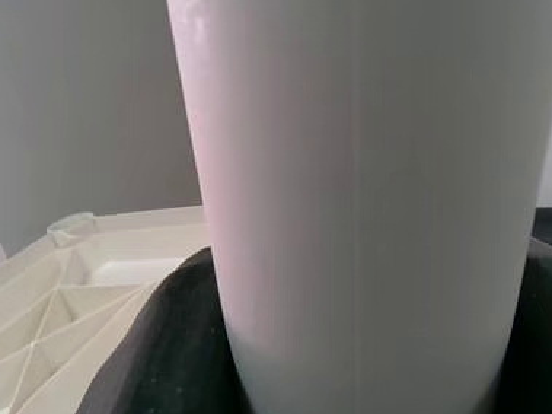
**Point <225, 286> — depth? Report lengths in m. Digits only.**
0.063

**Could you estimate how far point <174, 312> is from the camera? Report lengths in m. Digits only.**
0.066

**Roughly how far is point <95, 385> from point <377, 207> in the actual scene? Report lengths in m. Digits only.**
0.035

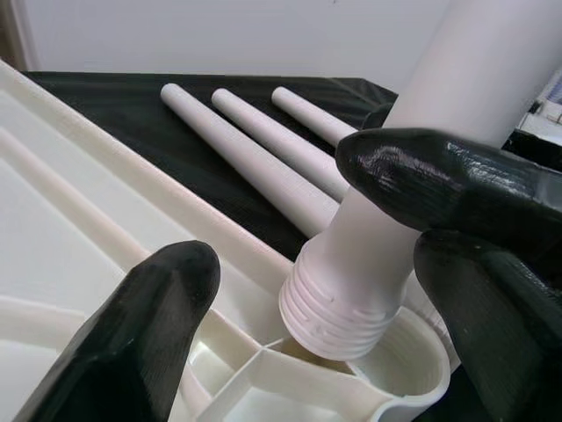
**Point <193, 243> — depth? Report lengths in m. Digits only.**
0.099

**Could you estimate how far point <317, 379> is from the camera? Report lengths in m. Digits only.**
0.129

**Roughly how far is point <471, 98> from point <150, 287> in the actual scene? Report lengths in m. Digits only.**
0.090

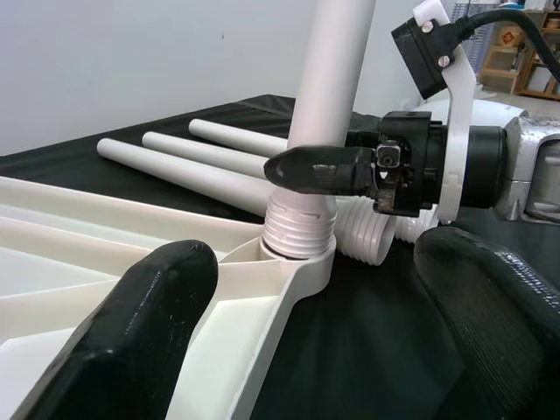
**Point <538, 246> — depth? Report lengths in m. Digits only.**
0.316

**Could you estimate how far point <309, 160> is from the camera? Report lengths in m. Digits only.**
0.202

**Roughly how far is point <538, 246> from point <80, 138> in the actual scene? Report lengths in m. Digits only.**
0.623

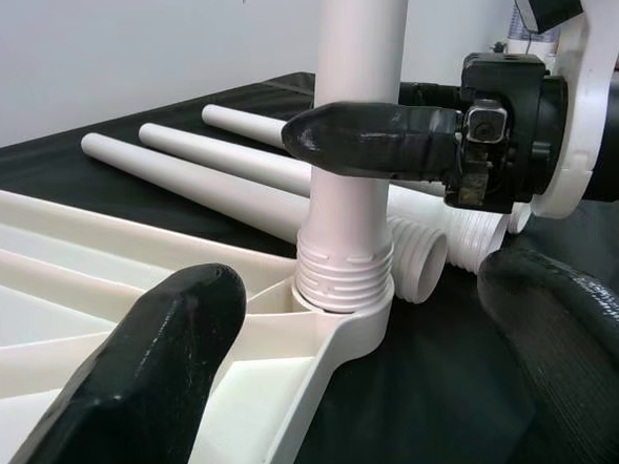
**Point <320, 177> — depth? Report lengths in m. Digits only.**
0.203

**Could you estimate how far point <458, 365> is from the camera? Report lengths in m. Digits only.**
0.229

**Roughly how far is point <320, 177> from point <267, 366> in the actual scene? Report lengths in m. Digits only.**
0.098

